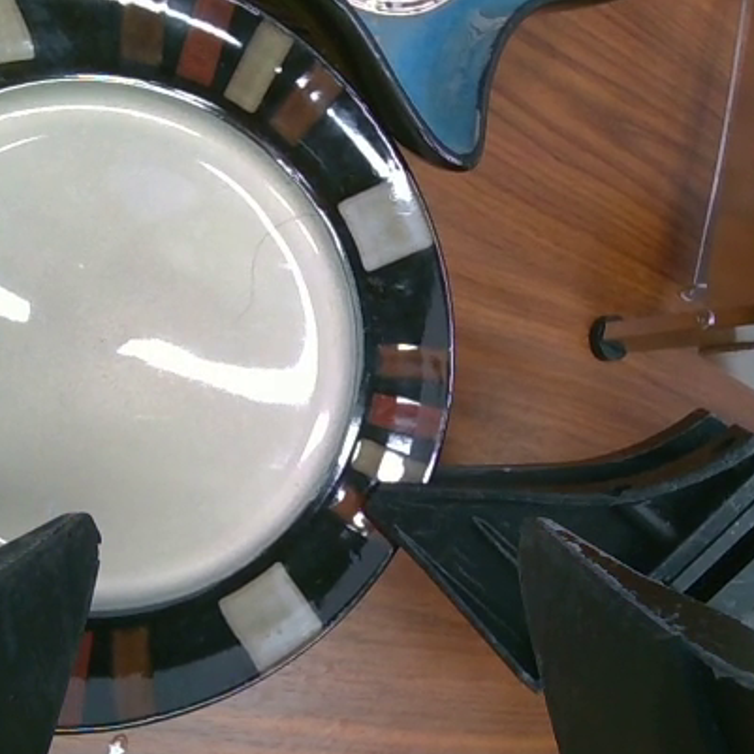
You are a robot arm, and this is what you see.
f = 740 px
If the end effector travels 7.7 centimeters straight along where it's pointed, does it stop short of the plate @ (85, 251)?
Yes.
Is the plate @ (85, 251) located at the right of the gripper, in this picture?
No.
